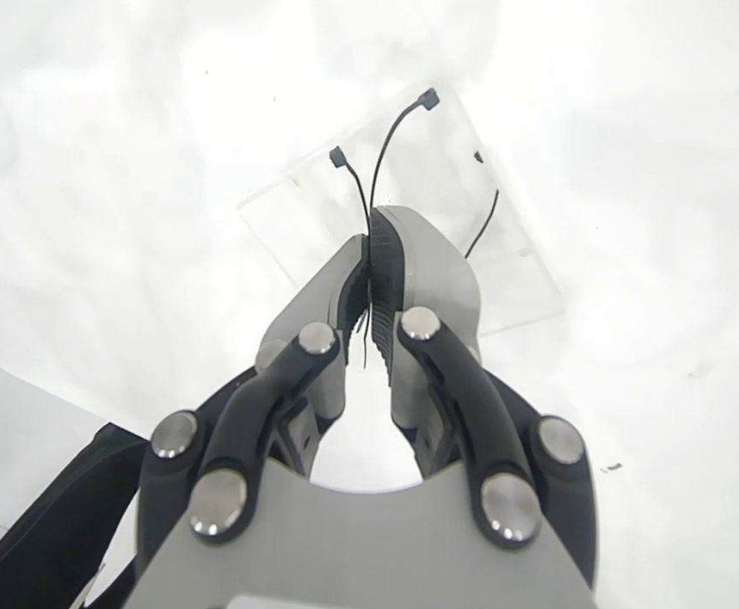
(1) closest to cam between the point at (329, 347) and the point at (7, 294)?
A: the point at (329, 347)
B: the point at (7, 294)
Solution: A
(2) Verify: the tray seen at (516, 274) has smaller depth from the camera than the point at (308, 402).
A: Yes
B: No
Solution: B
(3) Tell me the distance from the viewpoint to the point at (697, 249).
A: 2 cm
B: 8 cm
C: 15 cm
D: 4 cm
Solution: C
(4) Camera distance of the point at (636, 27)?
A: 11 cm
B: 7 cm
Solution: A
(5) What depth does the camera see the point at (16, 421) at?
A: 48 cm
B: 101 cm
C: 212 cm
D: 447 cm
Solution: C
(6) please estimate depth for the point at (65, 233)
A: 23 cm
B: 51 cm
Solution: A
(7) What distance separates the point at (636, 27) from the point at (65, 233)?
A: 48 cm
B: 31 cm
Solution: B
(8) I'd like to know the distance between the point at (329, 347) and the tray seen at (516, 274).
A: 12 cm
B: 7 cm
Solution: A
